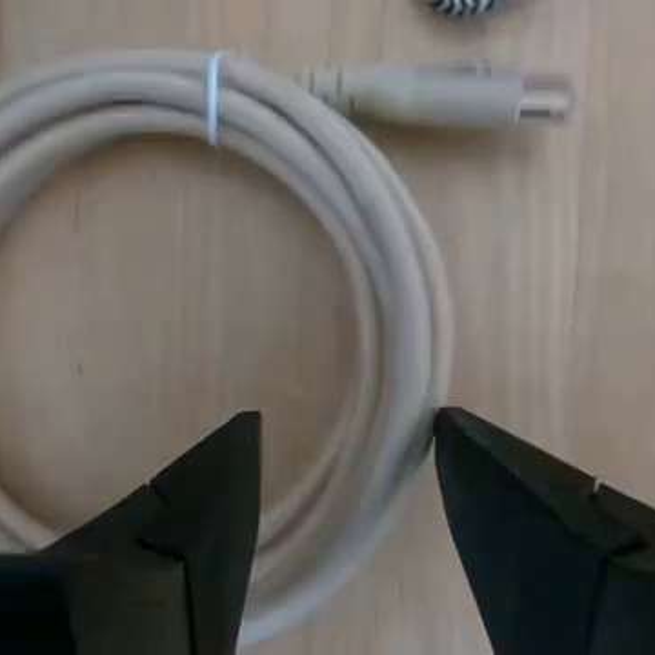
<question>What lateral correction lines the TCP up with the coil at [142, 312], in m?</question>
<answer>0.046 m left</answer>
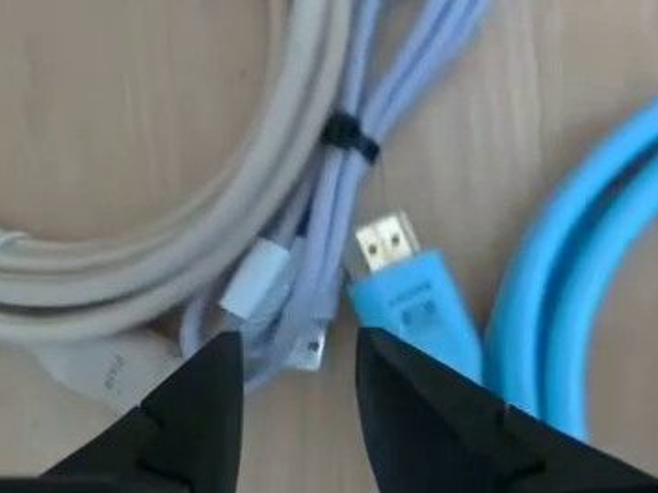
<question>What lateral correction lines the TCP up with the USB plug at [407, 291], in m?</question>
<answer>0.022 m right</answer>
